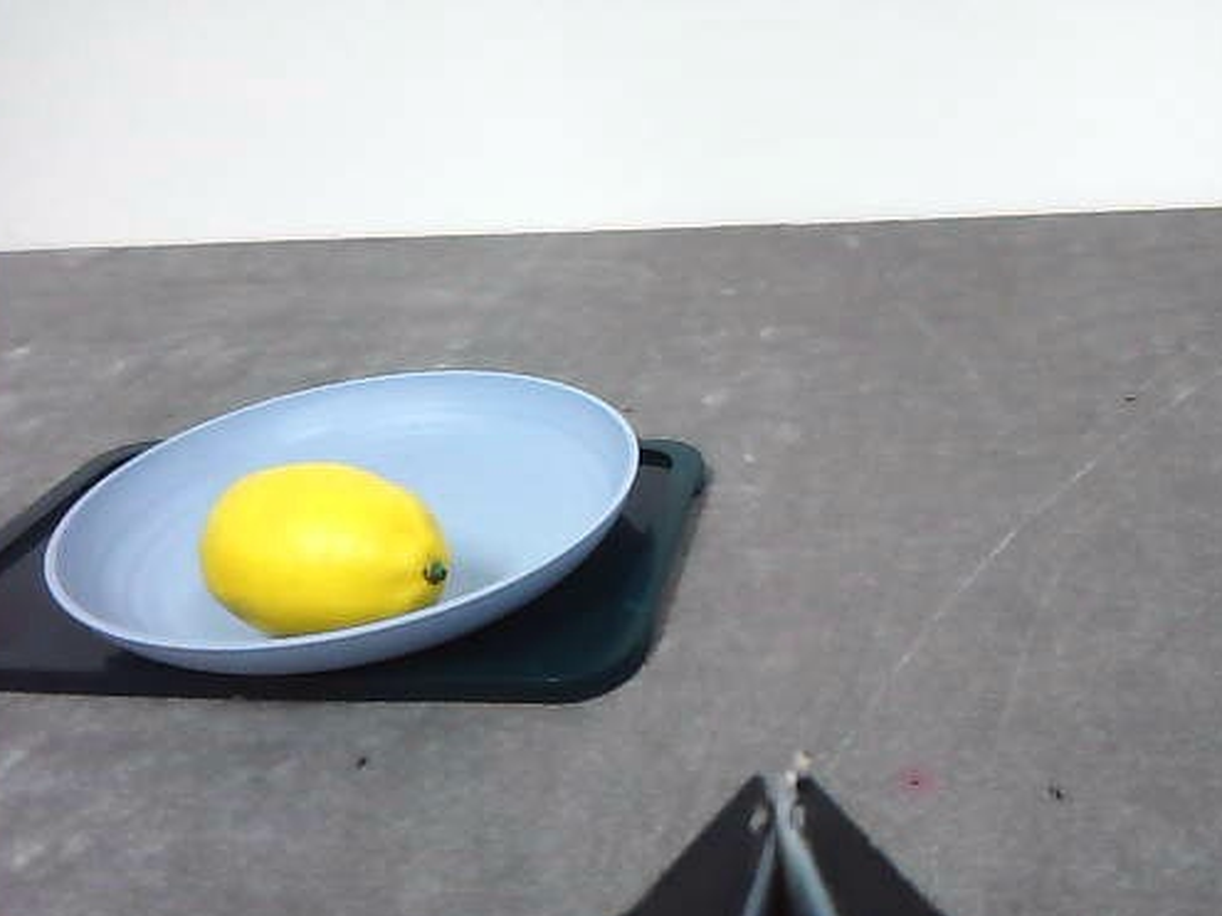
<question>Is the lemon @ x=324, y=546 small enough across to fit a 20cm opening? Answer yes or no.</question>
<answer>yes</answer>
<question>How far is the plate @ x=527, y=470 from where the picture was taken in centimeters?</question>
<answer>That's 43.9cm.</answer>
